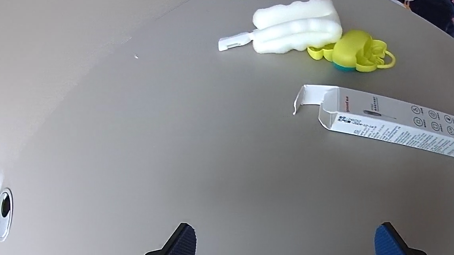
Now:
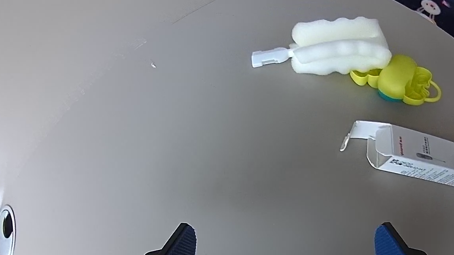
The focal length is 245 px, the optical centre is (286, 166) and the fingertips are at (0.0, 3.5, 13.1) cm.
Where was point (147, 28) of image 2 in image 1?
[132, 26]
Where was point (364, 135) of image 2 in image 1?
[316, 100]
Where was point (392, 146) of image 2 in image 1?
[338, 104]
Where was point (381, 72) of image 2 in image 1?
[335, 45]
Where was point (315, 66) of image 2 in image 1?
[273, 46]
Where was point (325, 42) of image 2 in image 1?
[280, 23]
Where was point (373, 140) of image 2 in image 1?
[322, 103]
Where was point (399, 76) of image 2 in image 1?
[350, 47]
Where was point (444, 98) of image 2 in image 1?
[400, 66]
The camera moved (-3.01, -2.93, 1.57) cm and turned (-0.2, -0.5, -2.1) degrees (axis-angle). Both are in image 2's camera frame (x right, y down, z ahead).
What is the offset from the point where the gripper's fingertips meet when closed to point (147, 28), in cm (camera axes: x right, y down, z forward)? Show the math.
In image 1: (132, 26)
Lens distortion: too large to triangulate
Depth by eye ≈ 20.6 cm
Right of the camera ≈ -15.4 cm
Down from the camera ≈ -15.2 cm
Offset = (right, down, depth) − fingertips = (-15.4, -15.2, 20.6) − (0.0, 3.5, 13.1) = (-15.4, -18.7, 7.5) cm
If I closed now, would that point be between the fingertips? no
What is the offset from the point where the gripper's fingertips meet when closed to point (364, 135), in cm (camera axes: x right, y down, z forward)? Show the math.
In image 1: (316, 100)
Lens distortion: small
Corrected for the turn = (316, 100) rotated by (0.2, 0.5, 2.1) degrees = (321, 100)
Shift in x = 321 − 364 = -43 px
Pixels from centre = 321 − 286 = 35 px
Depth = (focal length × move right − pixels from centre × move ahead) / shift = (245 × (-3.01) − 35 × 1.57) / (-43) = (-737.45 − 54.95) / (-43) = -792.4 / (-43) = 18.4 cm
Right of the camera ≈ 6.1 cm
Down from the camera ≈ -2.4 cm
Offset = (right, down, depth) − fingertips = (6.1, -2.4, 18.4) − (0.0, 3.5, 13.1) = (6.1, -5.9, 5.3) cm
If I closed now, would that point be between the fingertips? no
